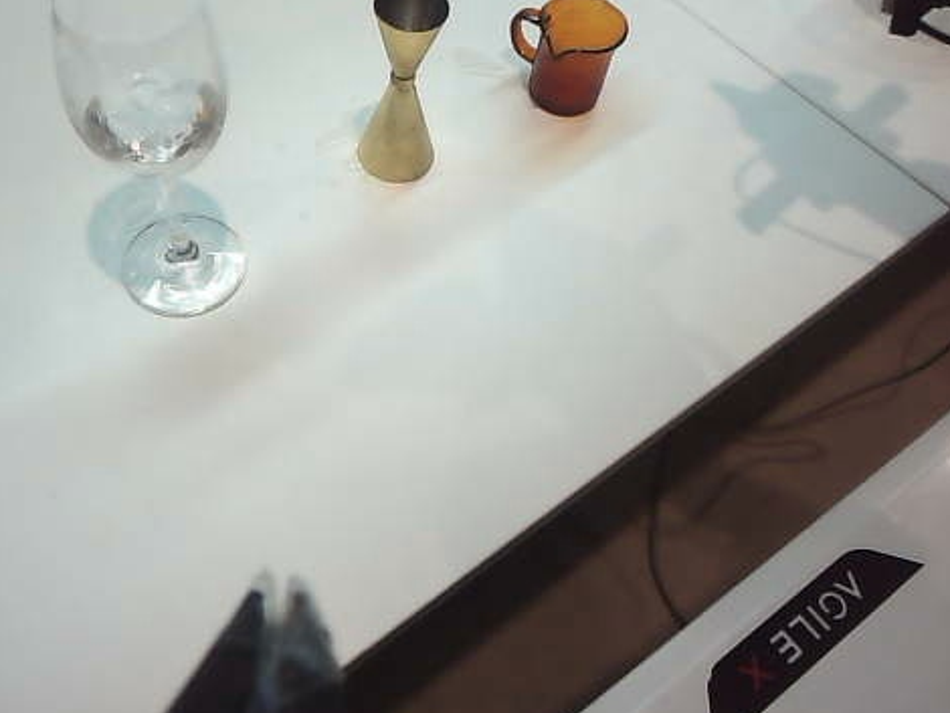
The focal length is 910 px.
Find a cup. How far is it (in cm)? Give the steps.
Location: (583, 29)
Edges: (531, 68), (627, 35)
Span in the image = √((627 − 531)² + (68 − 35)²) = 102 px
Physical span ≈ 6.6 cm
Distance = focal length × physical span ÷ span in the image = 910 × 6.6 ÷ 102 = 58.9 cm
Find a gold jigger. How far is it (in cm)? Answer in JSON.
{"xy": [395, 150], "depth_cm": 59.0}
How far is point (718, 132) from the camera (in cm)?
64.1
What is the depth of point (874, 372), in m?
1.074
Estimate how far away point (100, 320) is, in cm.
53.7
